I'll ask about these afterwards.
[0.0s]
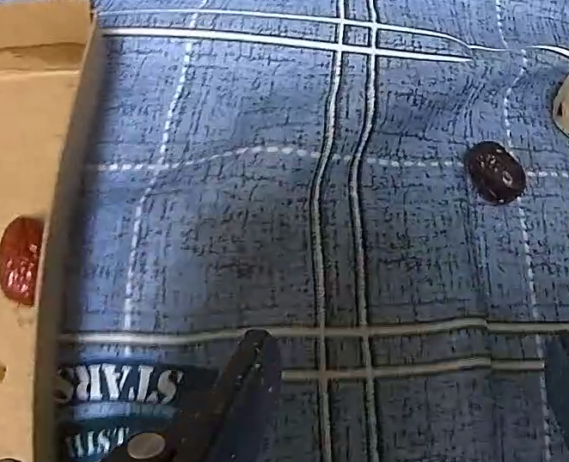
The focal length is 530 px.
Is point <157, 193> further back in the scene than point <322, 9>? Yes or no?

no

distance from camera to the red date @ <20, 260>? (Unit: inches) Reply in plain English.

Seen from the camera, the red date @ <20, 260> lies at a depth of 6.6 inches.

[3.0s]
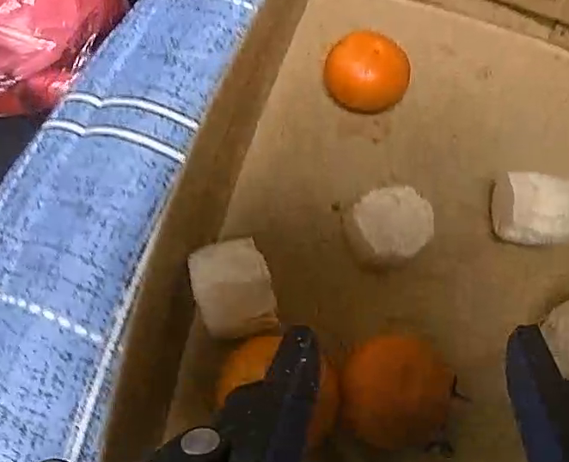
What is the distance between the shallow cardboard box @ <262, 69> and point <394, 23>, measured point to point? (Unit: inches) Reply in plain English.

Measured point to point, the shallow cardboard box @ <262, 69> and point <394, 23> are 3.1 inches apart.

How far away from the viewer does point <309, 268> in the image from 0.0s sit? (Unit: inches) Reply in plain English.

The depth of point <309, 268> in the image from 0.0s is 7.3 inches.

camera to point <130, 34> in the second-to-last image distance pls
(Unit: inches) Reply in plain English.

Point <130, 34> in the second-to-last image lies at roughly 9.1 inches from the camera.

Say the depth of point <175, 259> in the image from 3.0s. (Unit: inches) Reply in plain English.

Point <175, 259> in the image from 3.0s is at a depth of 6.1 inches.

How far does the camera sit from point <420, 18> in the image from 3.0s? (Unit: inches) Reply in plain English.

Seen from the camera, point <420, 18> in the image from 3.0s lies at a depth of 9.3 inches.

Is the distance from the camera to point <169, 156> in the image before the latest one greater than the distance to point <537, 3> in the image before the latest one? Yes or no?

no

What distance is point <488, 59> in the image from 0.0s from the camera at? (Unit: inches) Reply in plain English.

Point <488, 59> in the image from 0.0s sits 8.8 inches from the camera.

